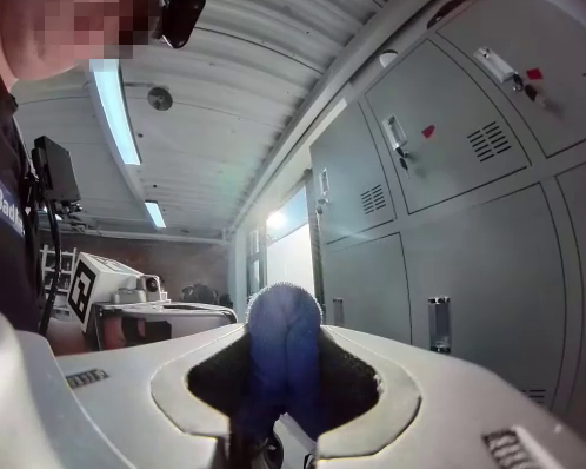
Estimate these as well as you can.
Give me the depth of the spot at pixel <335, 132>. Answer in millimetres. 593 millimetres.
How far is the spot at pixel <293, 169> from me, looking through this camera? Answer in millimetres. 2072 millimetres.
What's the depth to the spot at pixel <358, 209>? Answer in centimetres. 48.8 centimetres.
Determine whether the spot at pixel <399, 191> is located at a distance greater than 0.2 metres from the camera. Yes.
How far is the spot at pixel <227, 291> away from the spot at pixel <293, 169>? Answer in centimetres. 376.7 centimetres.
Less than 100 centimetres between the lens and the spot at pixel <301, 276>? No.
